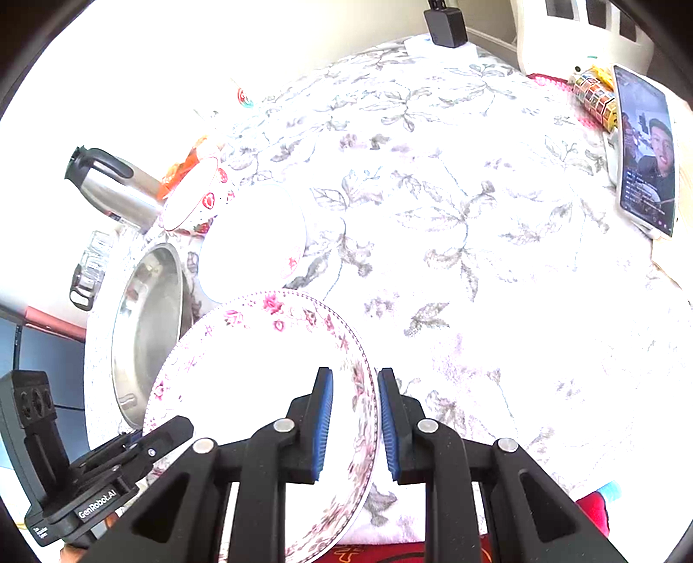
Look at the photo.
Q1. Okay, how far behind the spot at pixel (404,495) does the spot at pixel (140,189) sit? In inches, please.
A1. 9 inches, approximately.

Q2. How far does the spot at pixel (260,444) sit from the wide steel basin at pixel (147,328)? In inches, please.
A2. Straight line: 14 inches.

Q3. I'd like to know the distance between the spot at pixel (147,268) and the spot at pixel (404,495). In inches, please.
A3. Looks like 16 inches.

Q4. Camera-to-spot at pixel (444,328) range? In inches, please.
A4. 7 inches or so.

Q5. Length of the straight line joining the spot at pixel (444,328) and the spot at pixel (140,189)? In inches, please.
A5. Roughly 24 inches in a straight line.

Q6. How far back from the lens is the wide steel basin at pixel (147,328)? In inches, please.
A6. 11 inches, roughly.

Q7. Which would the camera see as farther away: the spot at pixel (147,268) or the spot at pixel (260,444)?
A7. That's the spot at pixel (147,268).

